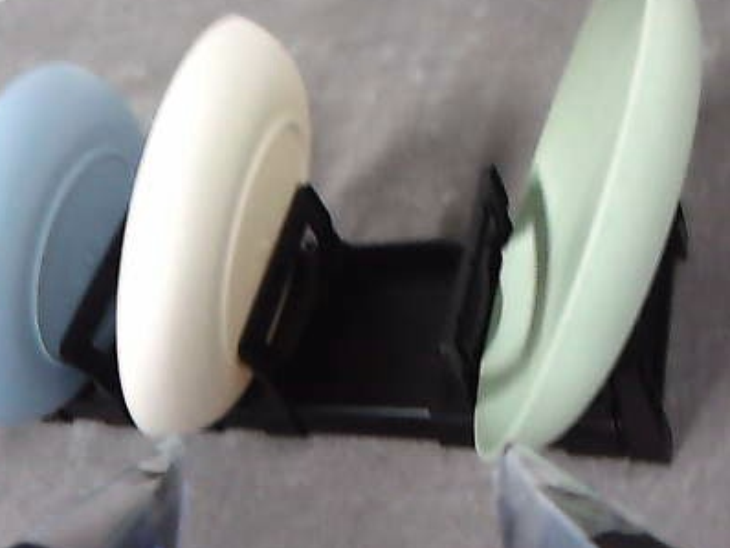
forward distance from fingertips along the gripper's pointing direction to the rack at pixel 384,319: 30.1cm
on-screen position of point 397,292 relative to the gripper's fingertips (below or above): above
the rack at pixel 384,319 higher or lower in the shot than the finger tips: higher
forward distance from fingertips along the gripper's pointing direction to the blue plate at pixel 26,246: 25.7cm
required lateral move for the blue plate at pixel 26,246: left
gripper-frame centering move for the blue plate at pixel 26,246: left by 14.7cm, then down by 4.1cm
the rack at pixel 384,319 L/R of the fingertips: right
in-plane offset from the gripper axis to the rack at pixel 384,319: right by 2.3cm, then down by 9.7cm
